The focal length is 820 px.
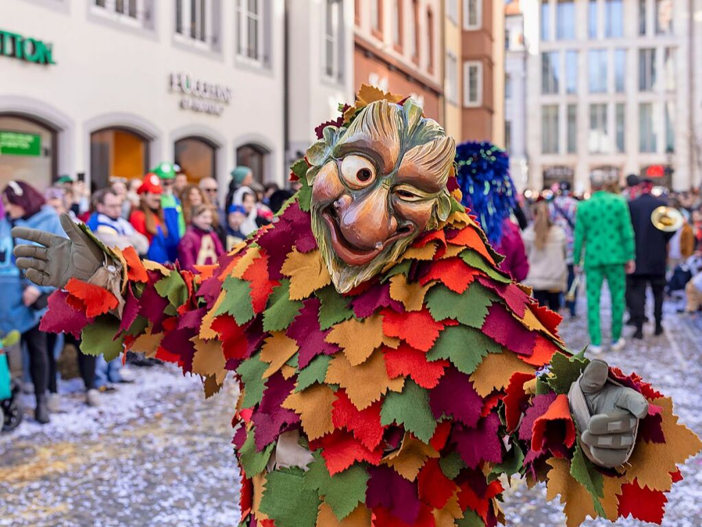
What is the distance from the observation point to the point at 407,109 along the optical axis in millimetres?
1757

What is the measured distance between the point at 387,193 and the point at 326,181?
0.13 m

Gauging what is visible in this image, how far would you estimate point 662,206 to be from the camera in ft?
29.7

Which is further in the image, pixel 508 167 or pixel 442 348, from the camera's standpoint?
pixel 508 167

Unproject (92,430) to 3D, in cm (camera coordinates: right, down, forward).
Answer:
(-164, 106, 521)

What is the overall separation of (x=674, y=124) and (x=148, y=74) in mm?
40696

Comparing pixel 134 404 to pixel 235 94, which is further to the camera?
pixel 235 94

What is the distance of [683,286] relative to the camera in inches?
476

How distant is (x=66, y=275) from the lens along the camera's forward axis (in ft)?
6.70

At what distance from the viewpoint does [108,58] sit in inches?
404

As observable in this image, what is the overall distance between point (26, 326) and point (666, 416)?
15.4ft

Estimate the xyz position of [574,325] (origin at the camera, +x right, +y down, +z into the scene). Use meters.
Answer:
(2.65, 0.73, 9.73)

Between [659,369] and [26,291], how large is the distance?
16.7ft

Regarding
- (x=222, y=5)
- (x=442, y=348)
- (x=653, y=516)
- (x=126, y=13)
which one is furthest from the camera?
(x=222, y=5)

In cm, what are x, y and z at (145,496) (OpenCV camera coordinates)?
(-102, 116, 408)

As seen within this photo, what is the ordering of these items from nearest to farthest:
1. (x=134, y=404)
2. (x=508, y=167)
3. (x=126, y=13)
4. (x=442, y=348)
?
1. (x=442, y=348)
2. (x=508, y=167)
3. (x=134, y=404)
4. (x=126, y=13)

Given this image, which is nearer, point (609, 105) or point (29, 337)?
point (29, 337)

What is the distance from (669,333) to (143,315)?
26.8ft

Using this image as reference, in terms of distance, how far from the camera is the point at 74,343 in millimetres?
6172

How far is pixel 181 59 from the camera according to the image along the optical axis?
11820 mm

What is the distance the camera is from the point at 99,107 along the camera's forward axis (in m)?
10.1

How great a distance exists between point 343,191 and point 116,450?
11.8 feet

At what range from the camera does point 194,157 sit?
12734 mm
